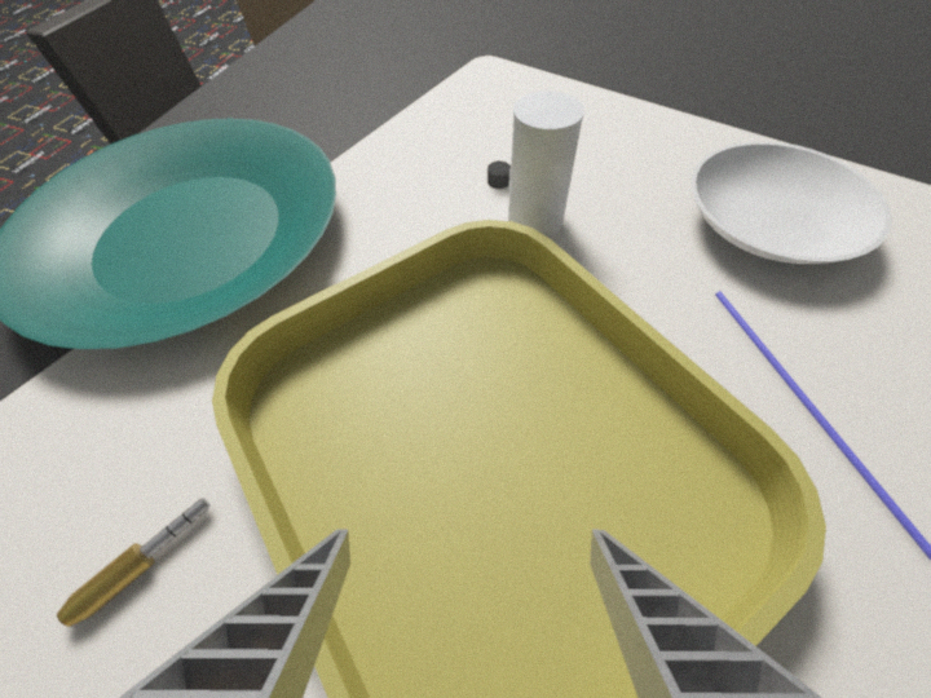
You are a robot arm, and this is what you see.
1. The tray seen at x=503, y=469 or the plate seen at x=163, y=233: which one is nearer the fingertips?
the tray
2. The bowl seen at x=789, y=203 or the plug seen at x=124, y=569: which one is nearer the fingertips?
the plug
3. The cylinder seen at x=543, y=158 or the cap seen at x=498, y=175: which one is nearer the fingertips?
the cylinder
4. The surface at x=361, y=172 or the surface at x=654, y=281: which one is nearer the fingertips?
the surface at x=654, y=281
5. Which side would I find the surface at x=642, y=261 on relative to my fingers, left or right?
right
6. Tell me whether the jaws would still fall short of the surface at x=642, y=261 once pushed 17 inches along their axis. True or false?
false
7. Is the surface at x=642, y=261 higher or lower than the gripper's aim point in the wrist camera, and by what distance? No need to be exact.
3 inches up
